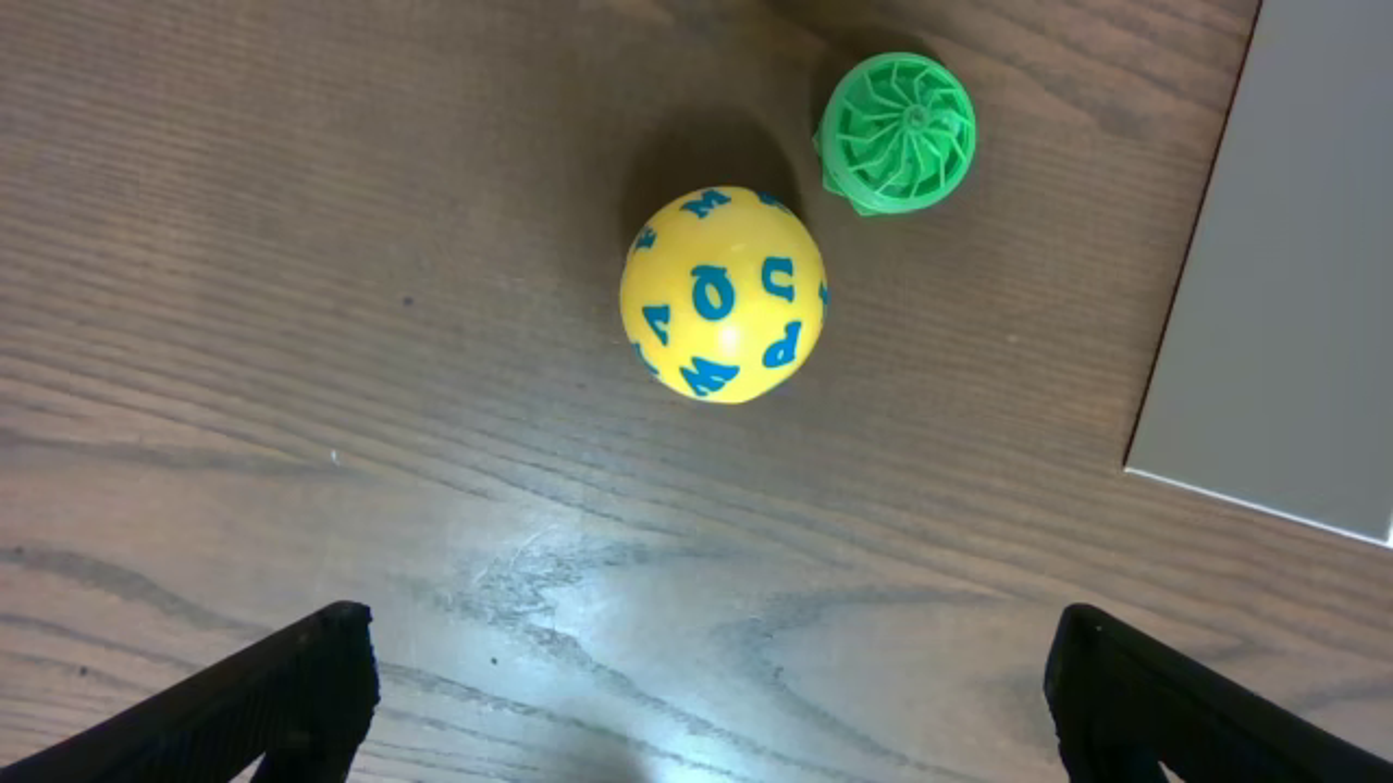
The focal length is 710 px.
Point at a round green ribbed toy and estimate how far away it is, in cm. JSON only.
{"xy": [897, 131], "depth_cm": 22.7}
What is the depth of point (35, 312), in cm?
24.2
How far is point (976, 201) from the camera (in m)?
0.260
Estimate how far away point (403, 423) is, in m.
0.253
